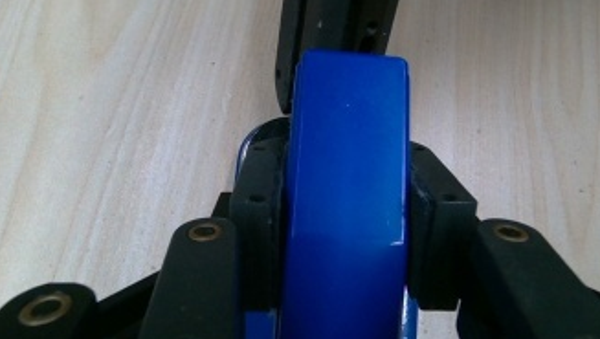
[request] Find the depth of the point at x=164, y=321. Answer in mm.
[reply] Approximately 49 mm.
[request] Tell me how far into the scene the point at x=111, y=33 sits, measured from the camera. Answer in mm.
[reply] Approximately 153 mm.
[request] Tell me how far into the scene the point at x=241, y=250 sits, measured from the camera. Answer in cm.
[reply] Approximately 6.5 cm.
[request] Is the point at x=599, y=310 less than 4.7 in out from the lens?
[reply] Yes.
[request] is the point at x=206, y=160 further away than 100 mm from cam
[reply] Yes.
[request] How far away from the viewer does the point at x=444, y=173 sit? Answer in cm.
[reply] Approximately 7.6 cm.
